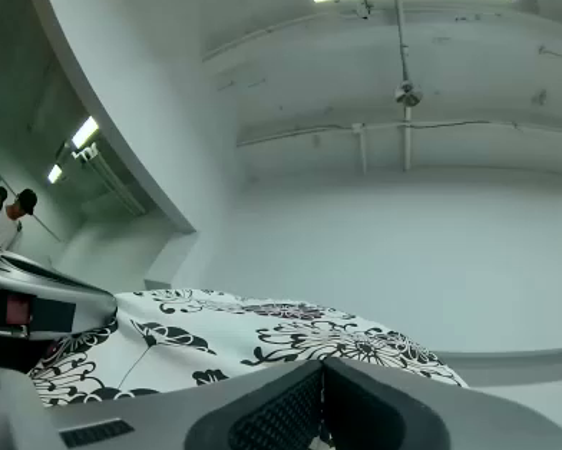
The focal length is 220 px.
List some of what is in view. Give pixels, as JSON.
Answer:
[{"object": "cushion", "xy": [230, 331]}]

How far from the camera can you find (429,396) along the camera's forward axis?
0.165 ft

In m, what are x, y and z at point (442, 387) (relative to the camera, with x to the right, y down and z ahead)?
(0.059, 0.061, 0.053)

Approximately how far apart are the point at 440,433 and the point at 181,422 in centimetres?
7.6

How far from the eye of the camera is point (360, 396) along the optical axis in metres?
0.064

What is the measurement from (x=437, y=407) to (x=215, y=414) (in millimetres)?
72

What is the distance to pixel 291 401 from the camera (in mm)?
70

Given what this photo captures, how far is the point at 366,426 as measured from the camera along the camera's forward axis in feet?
0.190

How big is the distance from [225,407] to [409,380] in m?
0.071

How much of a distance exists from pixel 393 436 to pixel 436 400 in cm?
2.0

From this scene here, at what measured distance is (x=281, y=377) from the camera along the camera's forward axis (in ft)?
0.264

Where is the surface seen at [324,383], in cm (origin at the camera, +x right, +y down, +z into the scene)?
(1.8, 7.7, 8.7)

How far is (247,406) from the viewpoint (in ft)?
0.193

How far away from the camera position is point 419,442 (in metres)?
0.032

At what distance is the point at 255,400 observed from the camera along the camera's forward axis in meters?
0.062
